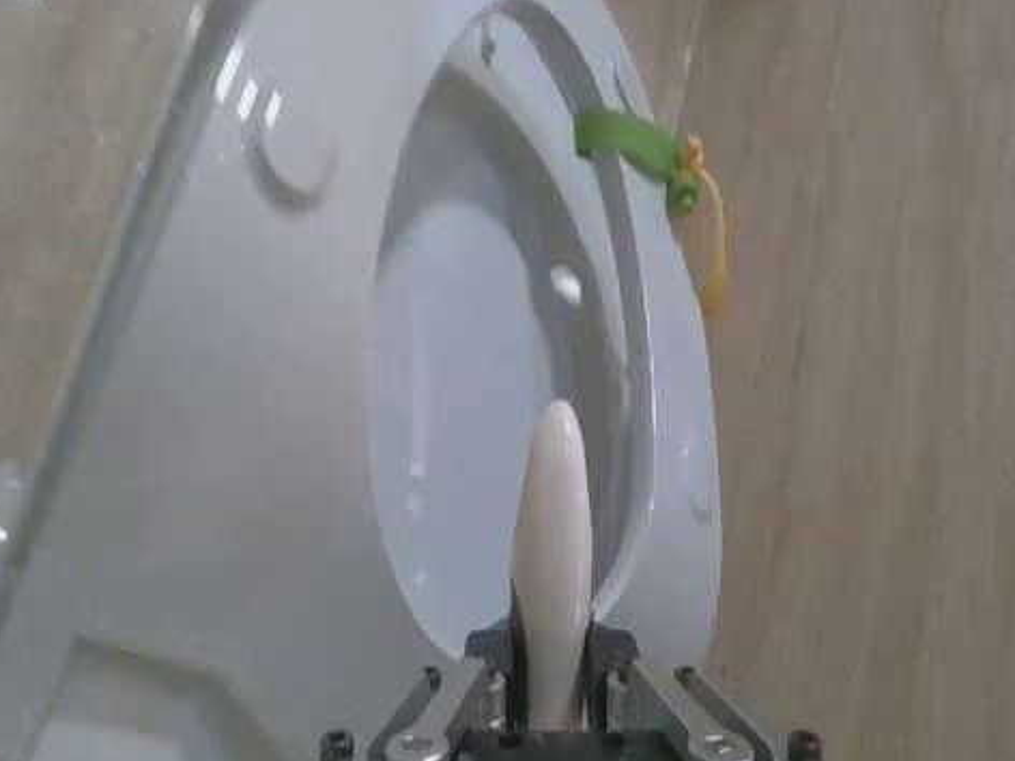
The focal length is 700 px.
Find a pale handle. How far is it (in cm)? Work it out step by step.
Location: (553, 553)
Edge pixels: (512, 565), (592, 565)
Apparent size = 592 - 512 = 80 px
Real size: about 2.2 cm
Distance from the camera = focal length * real size / apparent size = 700 * 2.2 / 80 = 19.3 cm
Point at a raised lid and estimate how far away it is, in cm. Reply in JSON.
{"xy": [239, 426], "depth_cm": 27.6}
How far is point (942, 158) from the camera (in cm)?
78.7
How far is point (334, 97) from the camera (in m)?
0.32
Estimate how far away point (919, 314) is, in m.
0.76
